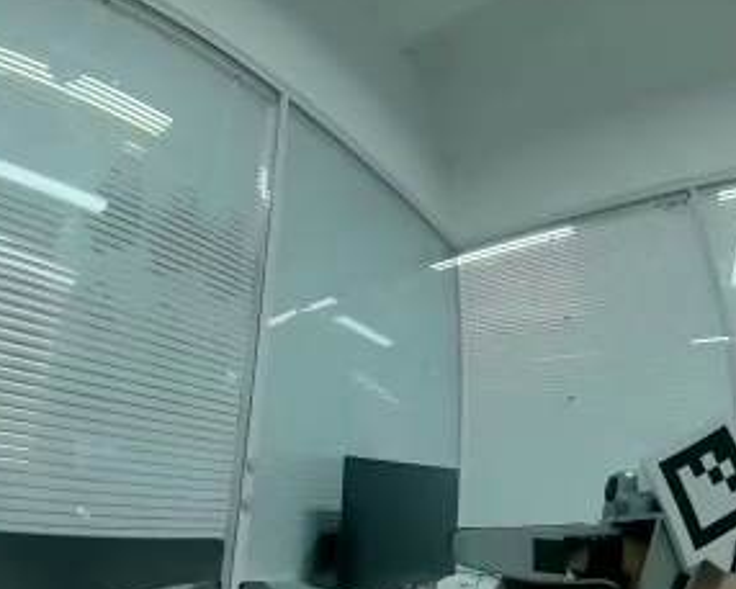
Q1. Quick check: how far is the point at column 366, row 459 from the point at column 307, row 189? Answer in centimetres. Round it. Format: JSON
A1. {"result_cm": 84}

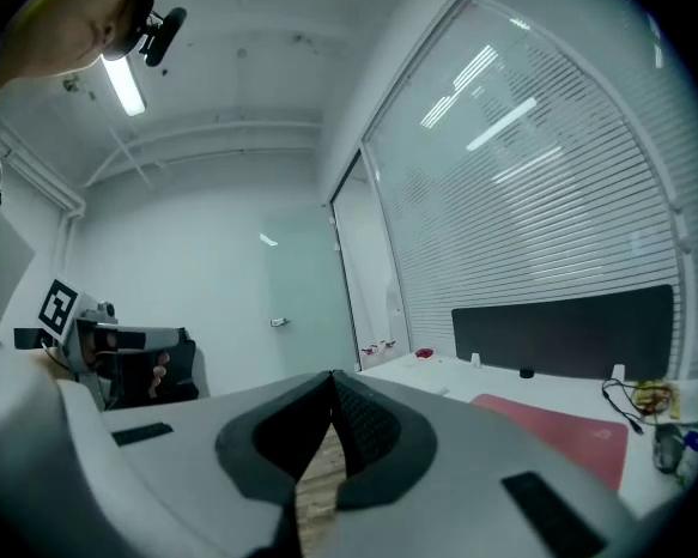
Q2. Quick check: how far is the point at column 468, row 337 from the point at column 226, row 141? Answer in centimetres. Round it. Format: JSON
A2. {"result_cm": 302}

